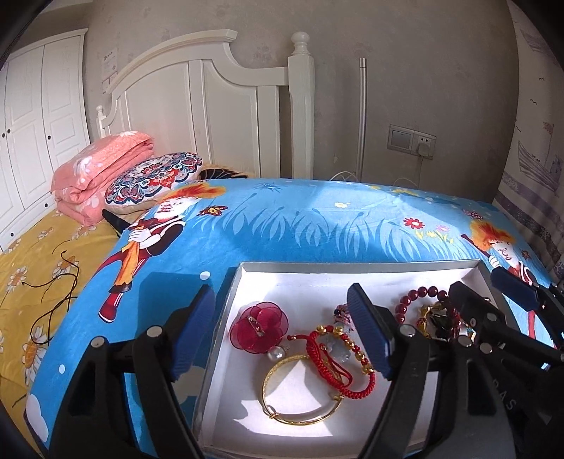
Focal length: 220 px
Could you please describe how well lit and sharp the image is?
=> The scene is evenly and fairly brightly lit, and most of it looks reasonably sharp.
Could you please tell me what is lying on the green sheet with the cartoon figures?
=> The cartoon sheet is actually blue.
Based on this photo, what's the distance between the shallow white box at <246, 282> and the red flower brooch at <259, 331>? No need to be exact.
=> 6 cm
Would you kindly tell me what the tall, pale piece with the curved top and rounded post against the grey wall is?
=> It looks like a wooden headboard of a bed.
